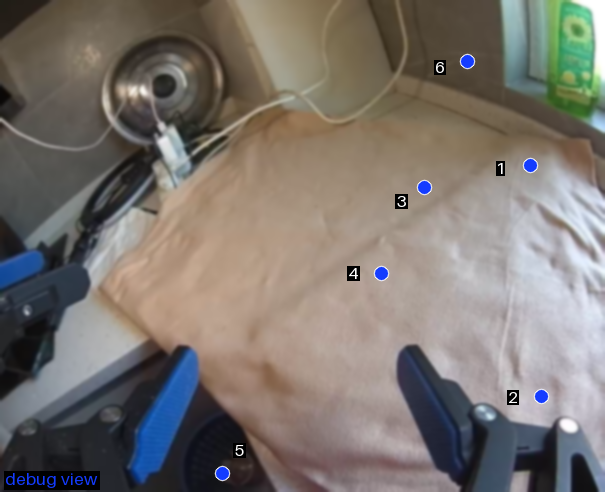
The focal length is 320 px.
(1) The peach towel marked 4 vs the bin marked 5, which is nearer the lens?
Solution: peach towel
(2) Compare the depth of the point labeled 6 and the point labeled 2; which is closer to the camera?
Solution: point labeled 2
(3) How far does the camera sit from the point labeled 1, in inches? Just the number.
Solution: 13.3
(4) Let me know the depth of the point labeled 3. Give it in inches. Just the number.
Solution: 14.8
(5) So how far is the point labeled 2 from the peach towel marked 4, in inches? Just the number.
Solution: 7.4
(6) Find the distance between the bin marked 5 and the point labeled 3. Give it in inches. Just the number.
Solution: 25.9
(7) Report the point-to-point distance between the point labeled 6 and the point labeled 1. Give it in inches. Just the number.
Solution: 9.3
